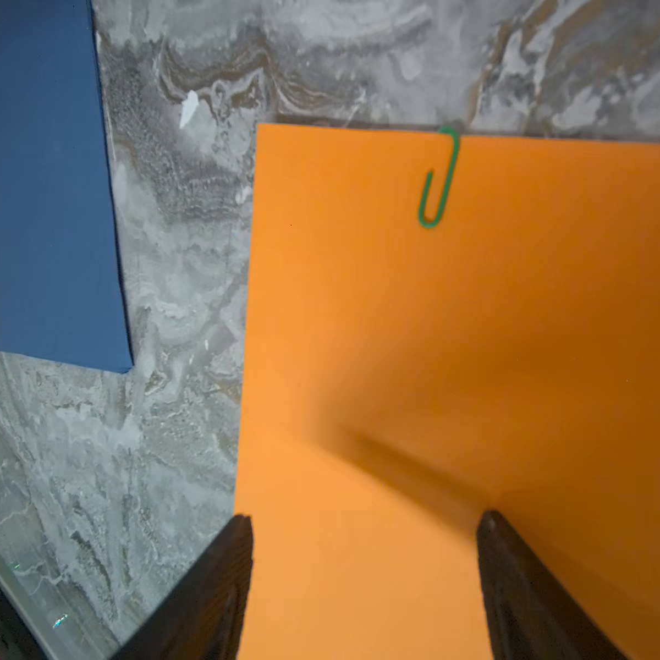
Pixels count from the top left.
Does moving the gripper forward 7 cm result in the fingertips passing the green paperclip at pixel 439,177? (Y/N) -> Y
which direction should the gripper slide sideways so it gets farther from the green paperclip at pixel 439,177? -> left
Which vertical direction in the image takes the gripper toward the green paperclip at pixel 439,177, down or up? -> up
